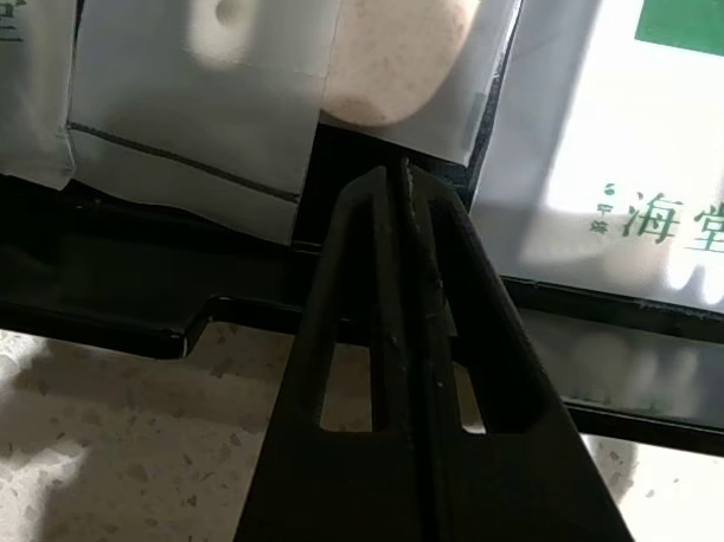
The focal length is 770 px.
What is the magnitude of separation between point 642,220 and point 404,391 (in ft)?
0.215

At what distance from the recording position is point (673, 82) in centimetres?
12.5

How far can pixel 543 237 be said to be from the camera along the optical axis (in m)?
0.135

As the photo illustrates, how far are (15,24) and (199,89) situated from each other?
0.029 metres

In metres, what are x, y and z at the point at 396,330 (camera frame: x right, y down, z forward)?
(0.004, 0.007, 0.095)

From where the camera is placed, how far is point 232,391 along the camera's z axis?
16.6cm

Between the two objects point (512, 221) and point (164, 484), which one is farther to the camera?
point (164, 484)

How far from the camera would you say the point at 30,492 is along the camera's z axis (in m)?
0.177

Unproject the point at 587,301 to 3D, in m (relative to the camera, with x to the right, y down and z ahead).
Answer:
(0.040, 0.005, 0.138)

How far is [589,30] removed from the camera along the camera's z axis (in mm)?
124

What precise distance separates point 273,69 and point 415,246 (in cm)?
3.9

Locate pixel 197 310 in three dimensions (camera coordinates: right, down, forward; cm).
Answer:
(-2.4, 0.6, 11.0)

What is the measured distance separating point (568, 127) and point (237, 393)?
0.288 ft

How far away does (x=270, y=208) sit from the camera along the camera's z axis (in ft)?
0.432

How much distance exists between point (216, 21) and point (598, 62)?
0.204 ft

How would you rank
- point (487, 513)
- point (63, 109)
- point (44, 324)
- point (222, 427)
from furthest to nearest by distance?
point (222, 427) > point (63, 109) > point (44, 324) > point (487, 513)

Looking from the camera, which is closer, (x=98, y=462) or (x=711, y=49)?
(x=711, y=49)

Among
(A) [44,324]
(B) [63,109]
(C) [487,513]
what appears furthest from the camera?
(B) [63,109]

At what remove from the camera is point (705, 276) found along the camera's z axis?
13.6cm

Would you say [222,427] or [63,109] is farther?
[222,427]

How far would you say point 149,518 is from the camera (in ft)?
0.589

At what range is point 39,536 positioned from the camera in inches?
7.14

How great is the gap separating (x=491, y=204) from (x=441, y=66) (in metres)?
0.025
